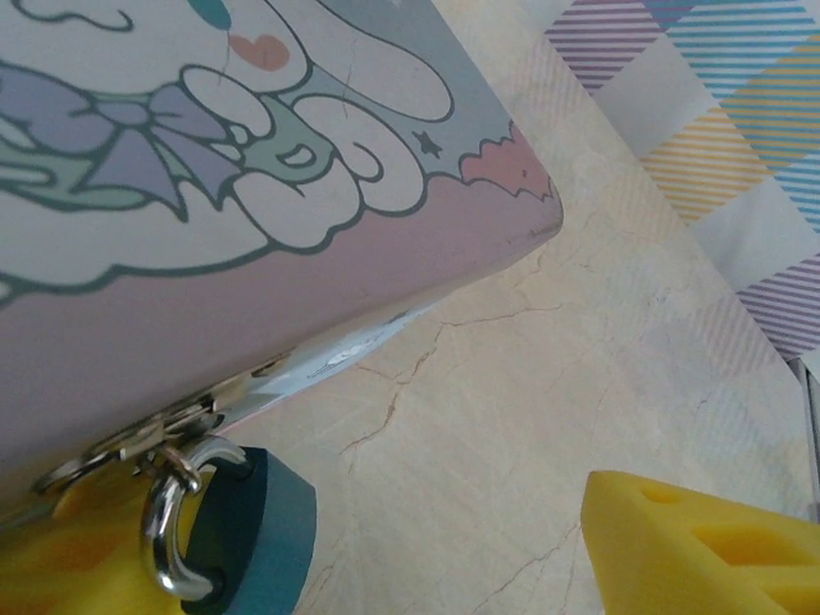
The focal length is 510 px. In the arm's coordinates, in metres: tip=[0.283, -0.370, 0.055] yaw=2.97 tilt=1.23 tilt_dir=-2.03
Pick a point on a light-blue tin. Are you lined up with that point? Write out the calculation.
Light-blue tin: pixel (192, 192)
Spot straight below the gripper: (308, 541)
Gap right in the image ≈ -0.055 m
Gap up in the image ≈ 0.013 m
Image right, in the arm's axes = (cos(yaw), sin(yaw)) = (cos(2.97), sin(2.97)) = (-0.985, 0.171)
Image up, in the arm's axes = (-sin(yaw), cos(yaw)) = (-0.171, -0.985)
Move = gap right * image right + gap up * image up = -0.055 * (-0.985, 0.171) + 0.013 * (-0.171, -0.985) = (0.052, -0.022) m
Target = tip + move = (0.283, -0.370) + (0.052, -0.022) = (0.335, -0.392) m
Distance to move = sqrt(0.052^2 + (-0.022)^2) = 0.056 m
Lined up (within 0.02 m)? 0.056 >= 0.02, so no
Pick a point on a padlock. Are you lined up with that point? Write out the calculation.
Padlock: pixel (250, 537)
Spot straight below the gripper: (308, 541)
Gap right in the image ≈ -0.028 m
Gap up in the image ≈ -0.010 m
Image right, in the arm's axes = (cos(yaw), sin(yaw)) = (cos(2.97), sin(2.97)) = (-0.985, 0.171)
Image up, in the arm's axes = (-sin(yaw), cos(yaw)) = (-0.171, -0.985)
Move = gap right * image right + gap up * image up = -0.028 * (-0.985, 0.171) + (-0.010) * (-0.171, -0.985) = (0.029, 0.005) m
Target = tip + move = (0.283, -0.370) + (0.029, 0.005) = (0.312, -0.365) m
Distance to move = sqrt(0.029^2 + 0.005^2) = 0.029 m
Lined up (within 0.02 m)? 0.029 >= 0.02, so no
